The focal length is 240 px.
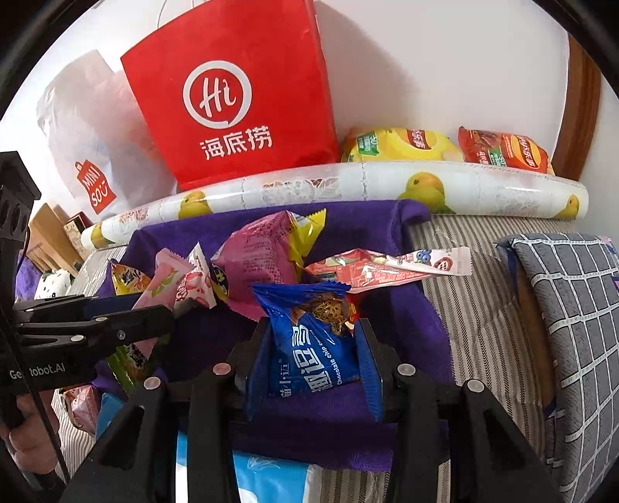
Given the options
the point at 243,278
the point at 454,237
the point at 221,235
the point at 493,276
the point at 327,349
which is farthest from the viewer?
the point at 221,235

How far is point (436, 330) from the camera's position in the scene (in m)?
0.125

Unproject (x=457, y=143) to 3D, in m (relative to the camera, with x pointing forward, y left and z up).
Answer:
(0.300, -0.229, 0.193)

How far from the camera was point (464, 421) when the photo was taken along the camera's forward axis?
52 mm

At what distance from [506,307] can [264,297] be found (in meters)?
0.200

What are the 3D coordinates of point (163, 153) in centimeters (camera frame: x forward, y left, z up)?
(24.9, 20.6, 14.9)

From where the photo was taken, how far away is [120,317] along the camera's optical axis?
0.094 metres

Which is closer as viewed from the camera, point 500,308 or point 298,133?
point 500,308

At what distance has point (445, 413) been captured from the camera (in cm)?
6.1

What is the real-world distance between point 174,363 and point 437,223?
0.963 ft

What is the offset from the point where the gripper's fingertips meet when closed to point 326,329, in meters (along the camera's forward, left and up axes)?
(-0.021, -0.004, 0.006)

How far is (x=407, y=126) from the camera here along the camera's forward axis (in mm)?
303

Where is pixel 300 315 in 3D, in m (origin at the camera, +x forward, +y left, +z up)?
(0.113, 0.007, -0.025)

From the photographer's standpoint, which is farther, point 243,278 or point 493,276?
point 493,276

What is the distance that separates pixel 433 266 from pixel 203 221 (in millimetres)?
232

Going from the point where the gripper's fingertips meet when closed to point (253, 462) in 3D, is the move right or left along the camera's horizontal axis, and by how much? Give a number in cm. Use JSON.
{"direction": "left", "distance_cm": 2.9}

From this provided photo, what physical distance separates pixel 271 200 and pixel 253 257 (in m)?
0.096

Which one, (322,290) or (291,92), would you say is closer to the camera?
(322,290)

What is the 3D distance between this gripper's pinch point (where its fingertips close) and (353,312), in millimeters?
35

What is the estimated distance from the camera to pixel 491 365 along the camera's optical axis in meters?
0.133

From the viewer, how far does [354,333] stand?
11.1cm

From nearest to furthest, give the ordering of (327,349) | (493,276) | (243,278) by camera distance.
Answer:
1. (327,349)
2. (243,278)
3. (493,276)

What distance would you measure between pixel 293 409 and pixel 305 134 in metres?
0.252

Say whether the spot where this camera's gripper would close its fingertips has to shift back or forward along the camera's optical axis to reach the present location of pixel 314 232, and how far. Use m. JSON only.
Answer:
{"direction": "forward", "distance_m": 0.048}

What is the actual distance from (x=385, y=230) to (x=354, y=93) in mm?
231

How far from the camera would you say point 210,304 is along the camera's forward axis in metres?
0.189

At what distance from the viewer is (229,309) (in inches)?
7.59
